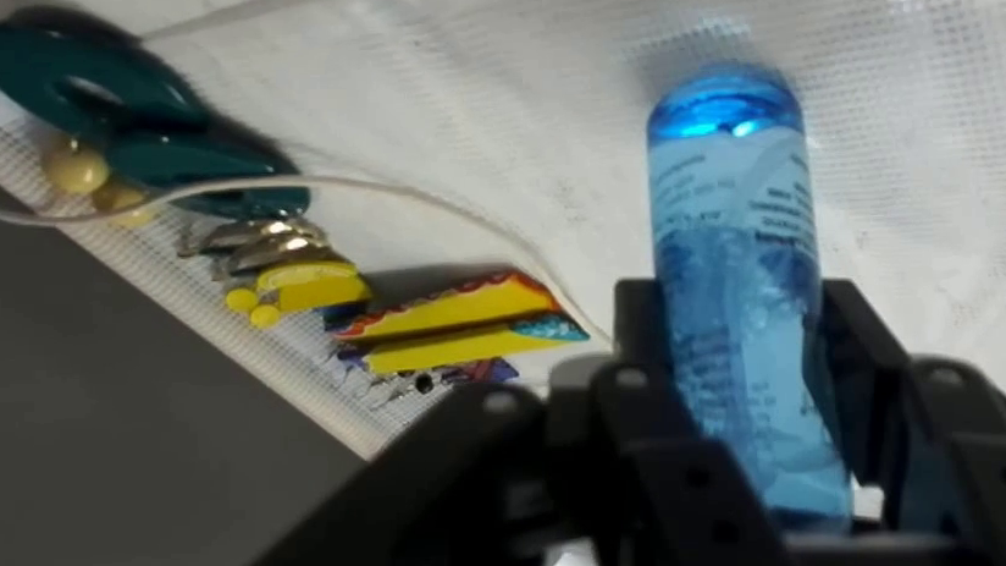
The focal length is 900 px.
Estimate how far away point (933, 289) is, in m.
0.221
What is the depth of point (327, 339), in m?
0.333
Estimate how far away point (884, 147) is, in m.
0.178
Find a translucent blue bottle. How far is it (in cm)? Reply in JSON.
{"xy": [730, 186], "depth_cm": 15.1}
